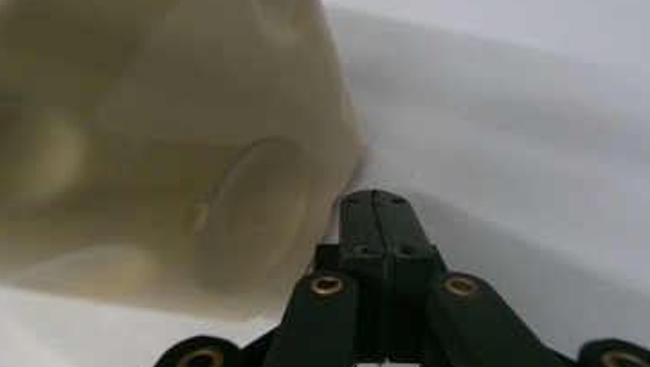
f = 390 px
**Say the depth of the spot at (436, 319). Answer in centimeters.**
6.3

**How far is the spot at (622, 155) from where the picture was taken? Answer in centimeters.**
11.4

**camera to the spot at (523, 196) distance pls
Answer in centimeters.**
11.7

